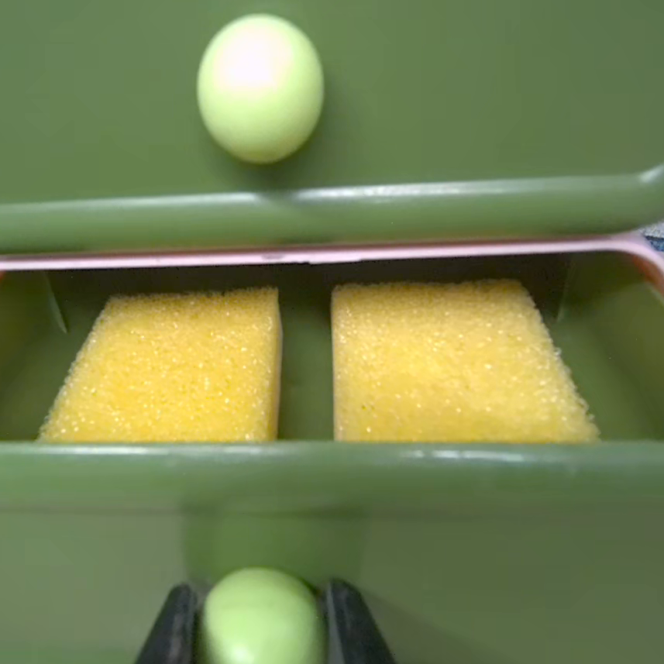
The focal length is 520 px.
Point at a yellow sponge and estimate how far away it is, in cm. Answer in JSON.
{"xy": [451, 369], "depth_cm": 15.5}
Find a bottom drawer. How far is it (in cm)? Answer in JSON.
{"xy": [647, 572], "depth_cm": 8.7}
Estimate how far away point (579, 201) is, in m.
0.12
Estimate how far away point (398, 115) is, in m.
0.11
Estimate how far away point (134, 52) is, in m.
0.11
